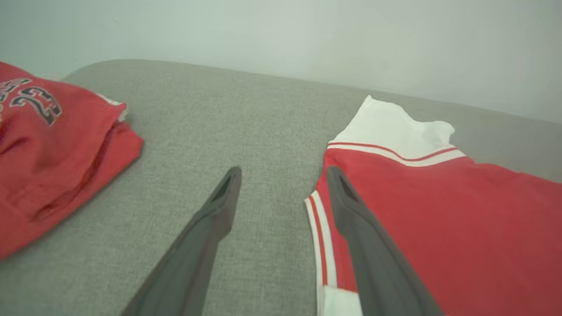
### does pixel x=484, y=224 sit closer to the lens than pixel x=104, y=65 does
Yes.

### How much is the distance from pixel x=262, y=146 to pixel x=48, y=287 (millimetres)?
Approx. 199 mm.

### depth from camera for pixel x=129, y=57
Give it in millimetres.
Approx. 438 mm.

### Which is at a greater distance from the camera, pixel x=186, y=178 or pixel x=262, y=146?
Pixel x=262, y=146.

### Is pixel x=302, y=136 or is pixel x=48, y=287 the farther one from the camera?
Pixel x=302, y=136.

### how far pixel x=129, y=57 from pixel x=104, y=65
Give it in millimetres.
Approx. 106 mm.

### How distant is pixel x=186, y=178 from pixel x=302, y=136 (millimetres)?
Approx. 129 mm.

